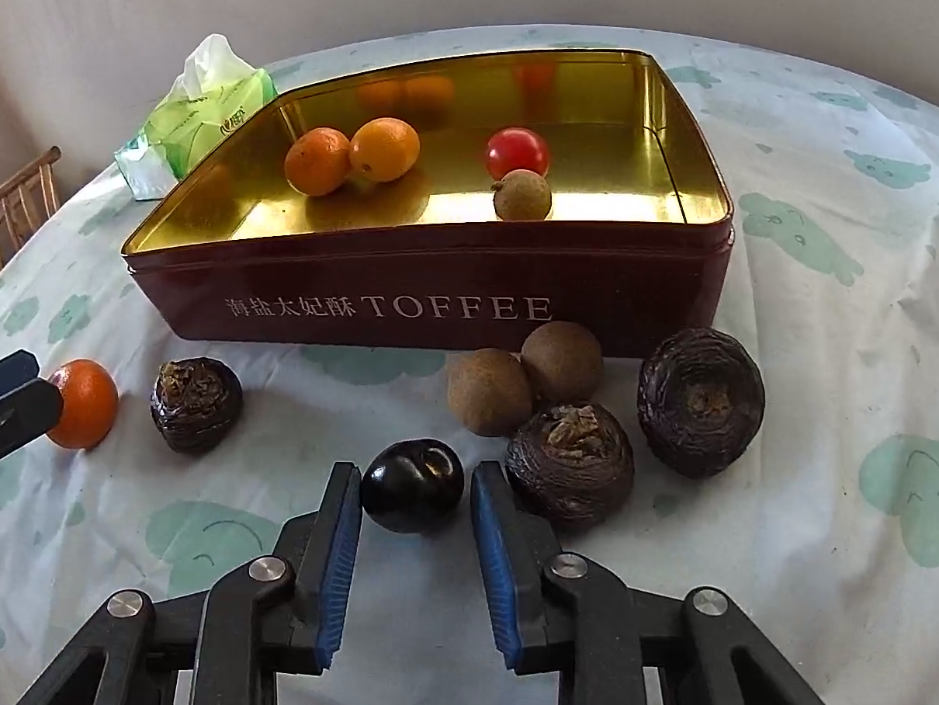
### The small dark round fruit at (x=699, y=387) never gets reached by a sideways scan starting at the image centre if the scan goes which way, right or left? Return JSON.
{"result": "left"}

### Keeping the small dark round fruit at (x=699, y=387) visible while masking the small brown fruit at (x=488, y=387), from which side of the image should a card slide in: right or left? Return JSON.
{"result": "left"}

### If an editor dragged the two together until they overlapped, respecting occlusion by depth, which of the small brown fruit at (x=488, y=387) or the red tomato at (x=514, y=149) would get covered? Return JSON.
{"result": "the red tomato"}

